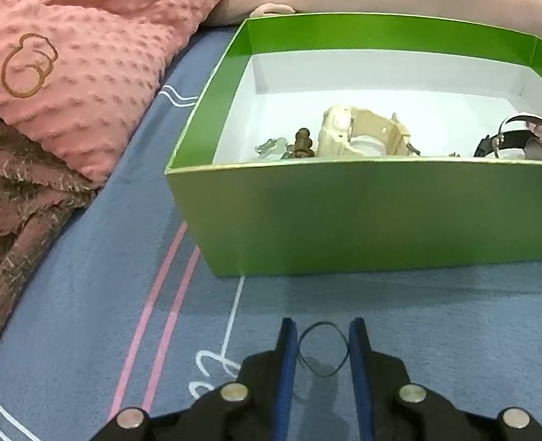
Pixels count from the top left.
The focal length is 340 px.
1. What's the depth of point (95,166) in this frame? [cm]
I'd estimate 23.8 centimetres.
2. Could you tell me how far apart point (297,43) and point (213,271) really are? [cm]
That's roughly 20.8 centimetres.
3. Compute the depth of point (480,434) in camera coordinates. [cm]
Roughly 5.8 centimetres from the viewpoint.
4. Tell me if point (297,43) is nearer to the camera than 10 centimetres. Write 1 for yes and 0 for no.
0
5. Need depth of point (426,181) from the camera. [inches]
Depth: 4.6 inches.
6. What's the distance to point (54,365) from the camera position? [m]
0.153 metres or so.
